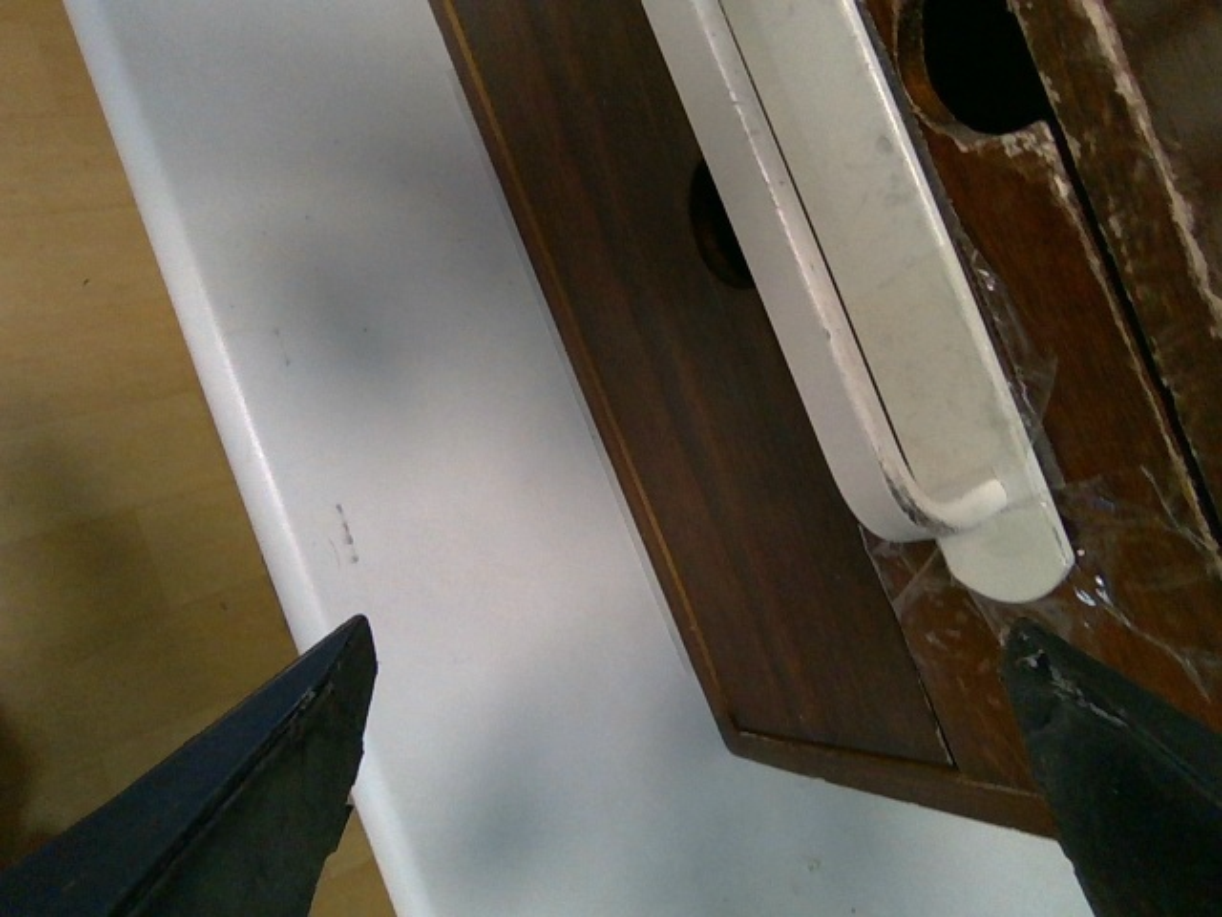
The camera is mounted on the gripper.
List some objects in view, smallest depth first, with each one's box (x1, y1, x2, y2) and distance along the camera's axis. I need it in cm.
1. white plastic handle: [645, 0, 1071, 602]; 16.5 cm
2. dark brown wooden box: [433, 0, 1222, 833]; 23.6 cm

